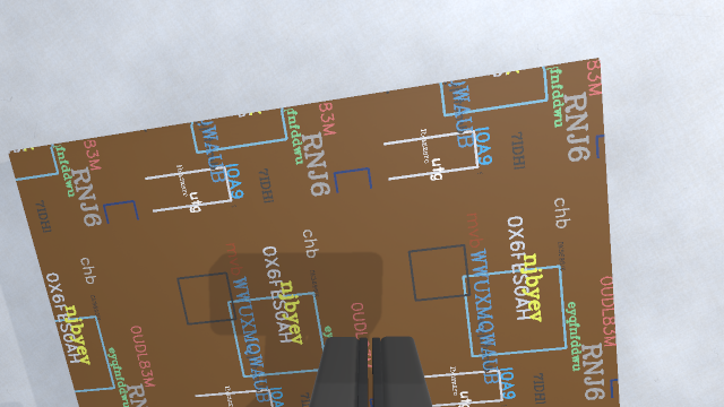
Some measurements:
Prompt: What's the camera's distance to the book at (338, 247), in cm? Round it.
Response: Approximately 18cm.

